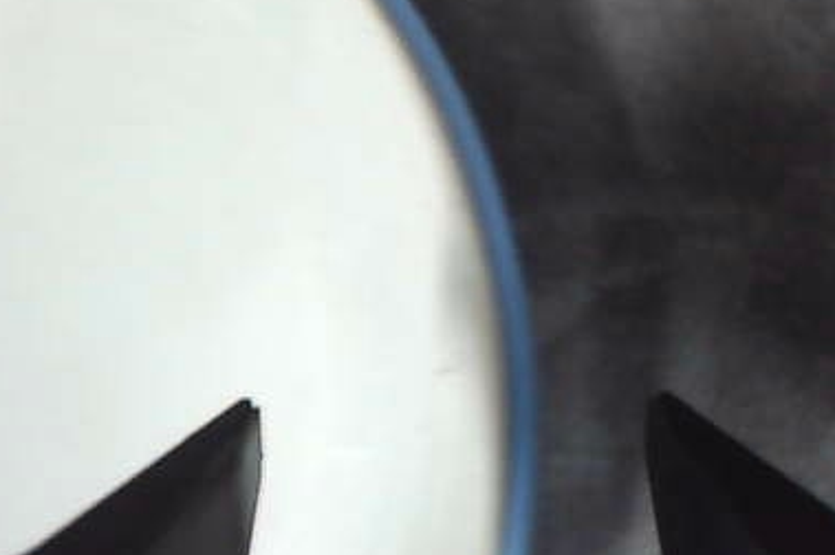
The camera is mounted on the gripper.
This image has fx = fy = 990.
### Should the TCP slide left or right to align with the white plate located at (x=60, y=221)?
left

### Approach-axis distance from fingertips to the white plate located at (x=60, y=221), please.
66 millimetres

